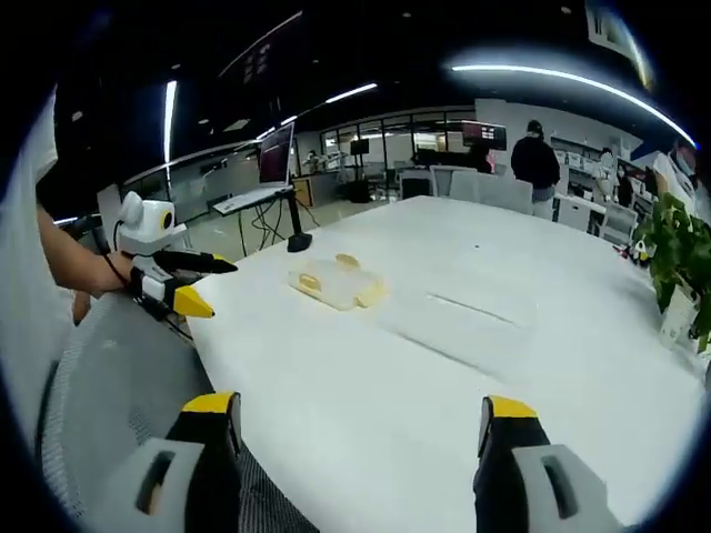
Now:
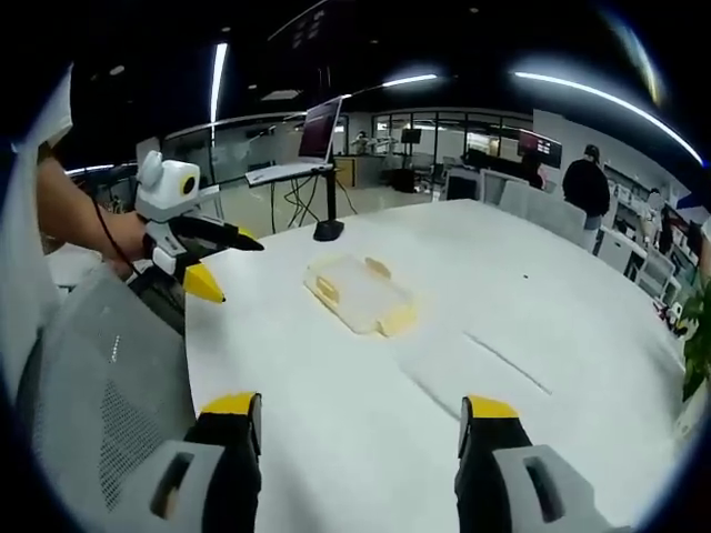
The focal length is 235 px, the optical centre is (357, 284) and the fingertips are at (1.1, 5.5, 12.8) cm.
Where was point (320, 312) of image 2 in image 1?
[305, 302]
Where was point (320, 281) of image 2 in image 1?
[303, 277]
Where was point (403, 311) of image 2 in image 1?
[375, 288]
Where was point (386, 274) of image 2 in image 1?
[356, 265]
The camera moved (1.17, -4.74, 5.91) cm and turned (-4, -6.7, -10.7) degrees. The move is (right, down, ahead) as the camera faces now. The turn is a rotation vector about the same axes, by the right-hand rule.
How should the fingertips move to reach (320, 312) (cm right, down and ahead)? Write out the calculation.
In image 1: (305, 302)
Lens distortion: small
With the camera's turn undone = (305, 302) rotated by (4, 6.7, 10.7) degrees = (332, 278)
Shift in y = 278 - 312 = -34 px
Pixels from centre = 278 - 284 = -6 px
Depth = (focal length · move down - pixels from centre · move ahead) / shift = (235 · (-4.74) - (-6) · 5.91) / (-34) = (-1113.9 - (-35.46)) / (-34) = -1078.44 / (-34) = 31.7 cm
Right of the camera ≈ -5.0 cm
Down from the camera ≈ 3.9 cm
Offset = (right, down, depth) - fingertips = (-5.0, 3.9, 31.7) - (1.1, 5.5, 12.8) = (-6.1, -1.6, 18.9) cm
If I closed now, would that point be between the fingertips? no
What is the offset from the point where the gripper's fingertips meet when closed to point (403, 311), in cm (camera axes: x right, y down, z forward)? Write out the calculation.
In image 1: (375, 288)
Lens distortion: small
With the camera's turn undone = (375, 288) rotated by (4, 6.7, 10.7) degrees = (403, 278)
Shift in y = 278 - 311 = -33 px
Pixels from centre = 278 - 284 = -6 px
Depth = (focal length · move down - pixels from centre · move ahead) / shift = (235 · (-4.74) - (-6) · 5.91) / (-33) = (-1113.9 - (-35.46)) / (-33) = -1078.44 / (-33) = 32.7 cm
Right of the camera ≈ 6.7 cm
Down from the camera ≈ 3.8 cm
Offset = (right, down, depth) - fingertips = (6.7, 3.8, 32.7) - (1.1, 5.5, 12.8) = (5.6, -1.7, 19.9) cm
If I closed now, would that point be between the fingertips? no
